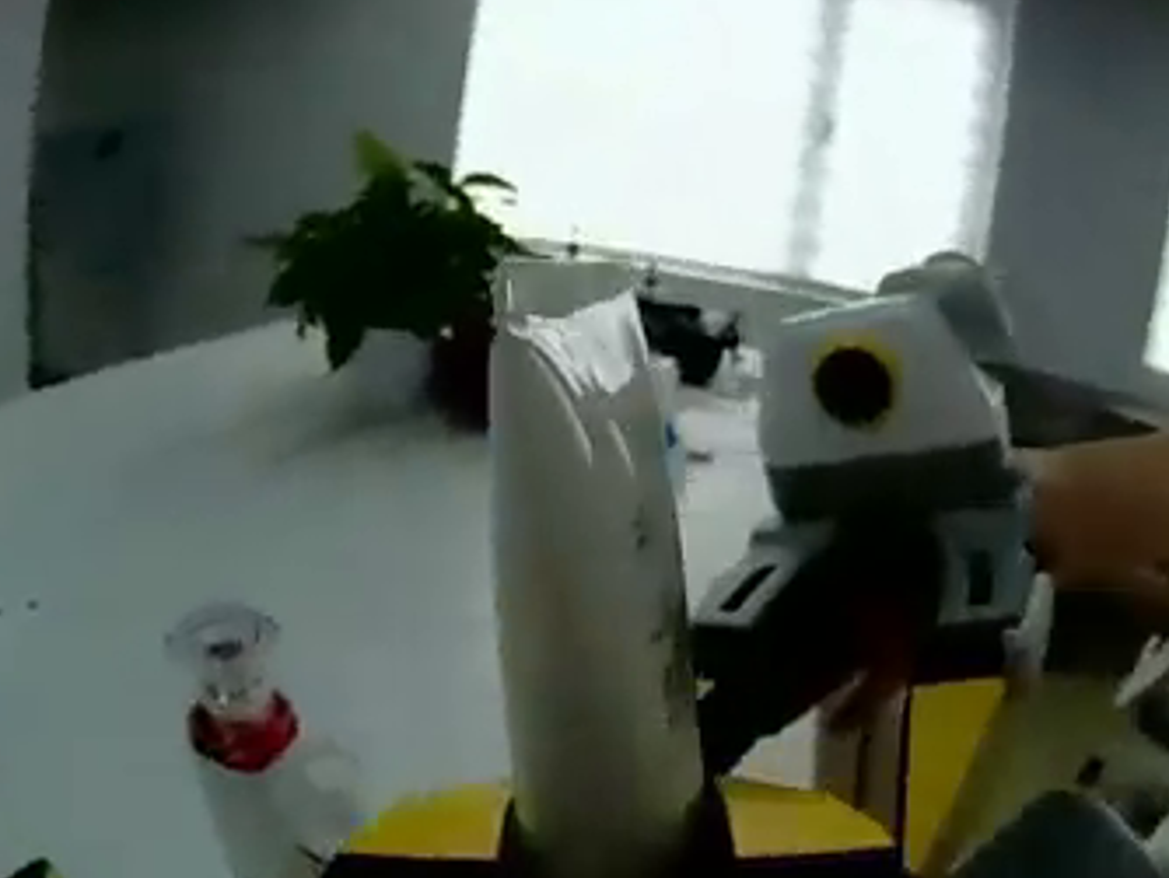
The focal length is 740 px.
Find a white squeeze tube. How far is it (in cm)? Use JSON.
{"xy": [593, 603], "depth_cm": 9.2}
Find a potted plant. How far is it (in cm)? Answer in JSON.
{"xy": [397, 264], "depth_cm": 93.1}
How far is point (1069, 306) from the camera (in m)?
1.839
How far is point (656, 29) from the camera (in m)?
1.988
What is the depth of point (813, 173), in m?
2.024
